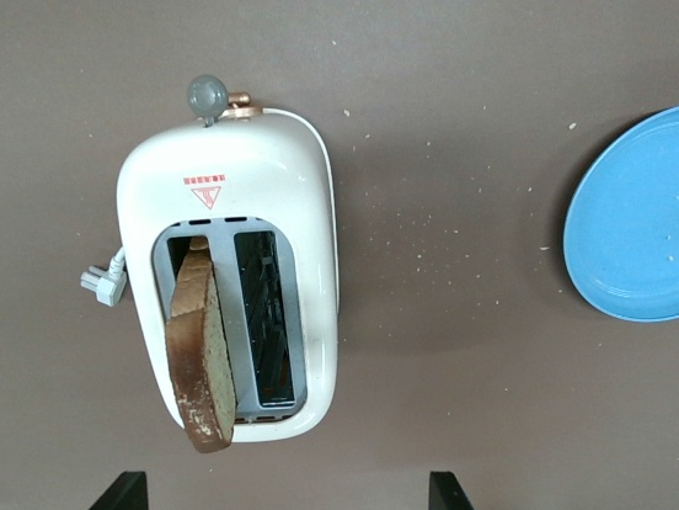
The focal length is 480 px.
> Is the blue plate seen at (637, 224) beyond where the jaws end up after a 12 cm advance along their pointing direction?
yep
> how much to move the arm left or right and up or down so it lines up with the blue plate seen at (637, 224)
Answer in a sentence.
Correction is 30.6 cm right and 10.9 cm up.
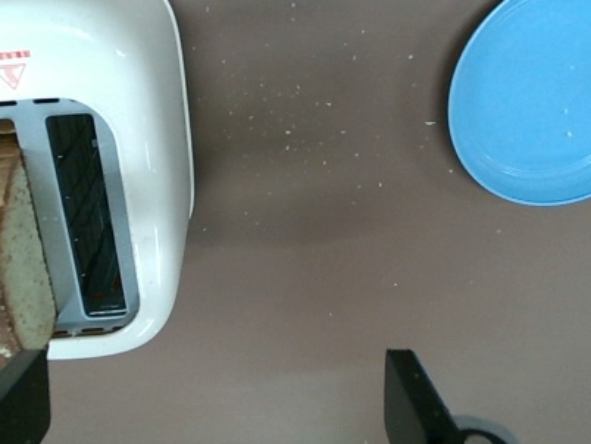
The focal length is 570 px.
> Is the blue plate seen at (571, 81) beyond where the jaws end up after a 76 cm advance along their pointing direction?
nope
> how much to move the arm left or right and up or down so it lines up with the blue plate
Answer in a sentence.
Correction is 27.0 cm right and 8.9 cm up.
